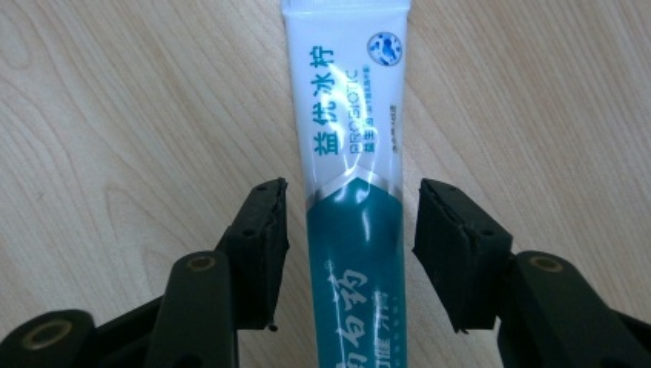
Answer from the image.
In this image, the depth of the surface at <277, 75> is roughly 12.6 centimeters.
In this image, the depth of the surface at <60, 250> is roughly 12.9 centimeters.
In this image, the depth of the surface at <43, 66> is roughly 12.5 centimeters.
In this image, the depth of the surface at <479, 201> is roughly 13.1 centimeters.
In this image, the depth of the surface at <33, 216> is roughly 12.8 centimeters.
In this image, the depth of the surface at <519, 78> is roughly 12.8 centimeters.
